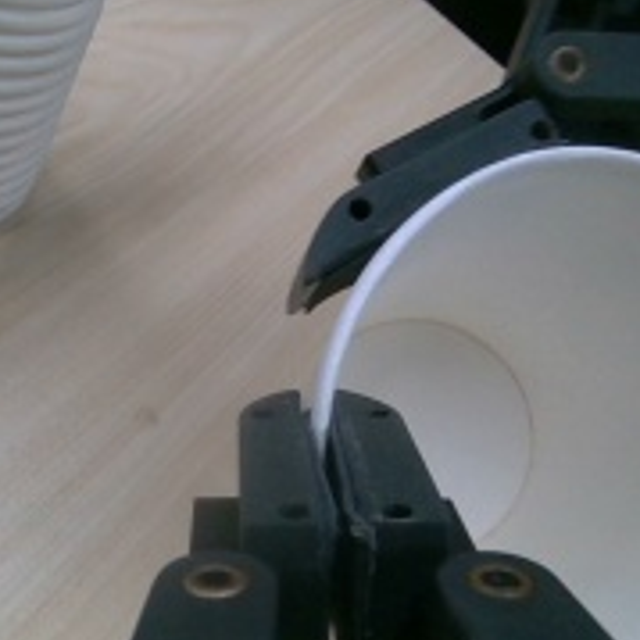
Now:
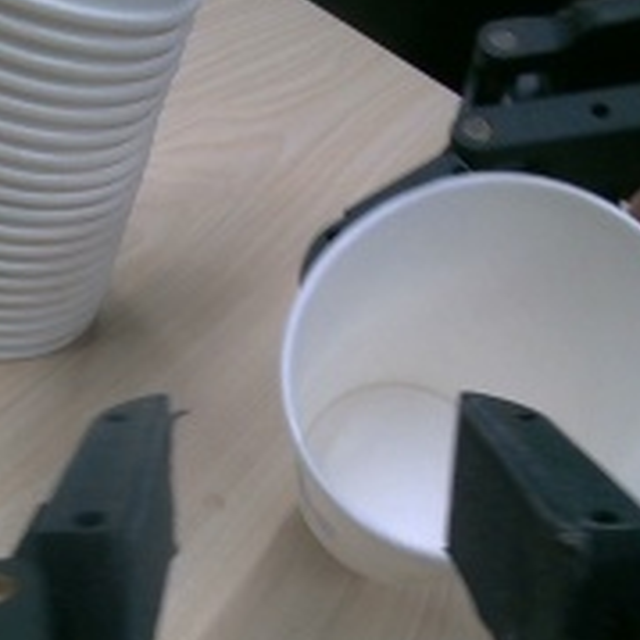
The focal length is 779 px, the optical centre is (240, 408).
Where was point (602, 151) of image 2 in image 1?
moved
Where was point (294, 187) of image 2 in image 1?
[259, 84]
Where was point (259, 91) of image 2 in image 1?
out of view
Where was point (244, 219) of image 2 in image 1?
[202, 112]
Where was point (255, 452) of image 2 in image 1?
[196, 366]
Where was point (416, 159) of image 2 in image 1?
[389, 72]
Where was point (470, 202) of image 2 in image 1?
moved
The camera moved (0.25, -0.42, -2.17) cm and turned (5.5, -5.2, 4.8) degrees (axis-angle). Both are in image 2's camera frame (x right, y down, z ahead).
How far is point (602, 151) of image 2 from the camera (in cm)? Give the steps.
Same point in image 1: it moved, so can't triangulate
Depth ≈ 15.2 cm
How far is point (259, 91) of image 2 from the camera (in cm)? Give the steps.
Same point in image 1: out of view, so can't triangulate
Depth ≈ 39.6 cm
